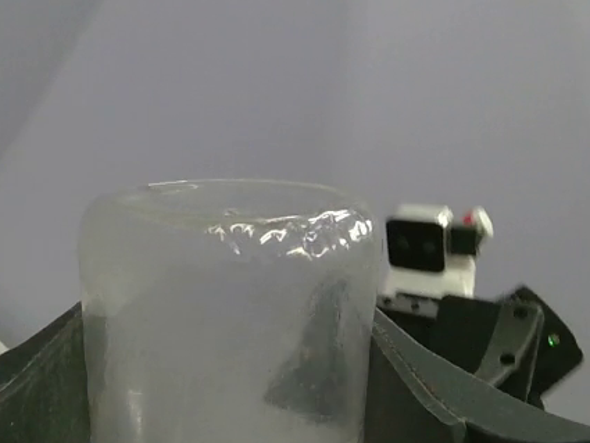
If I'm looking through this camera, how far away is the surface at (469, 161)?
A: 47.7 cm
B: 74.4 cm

B: 74.4 cm

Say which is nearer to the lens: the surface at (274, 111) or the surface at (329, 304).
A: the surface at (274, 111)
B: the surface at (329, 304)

B: the surface at (329, 304)

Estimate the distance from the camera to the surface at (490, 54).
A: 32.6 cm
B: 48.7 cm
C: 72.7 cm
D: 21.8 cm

C: 72.7 cm

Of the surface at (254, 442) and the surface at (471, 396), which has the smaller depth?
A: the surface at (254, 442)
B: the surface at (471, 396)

B: the surface at (471, 396)

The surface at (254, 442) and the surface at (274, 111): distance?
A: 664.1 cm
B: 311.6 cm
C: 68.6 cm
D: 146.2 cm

C: 68.6 cm

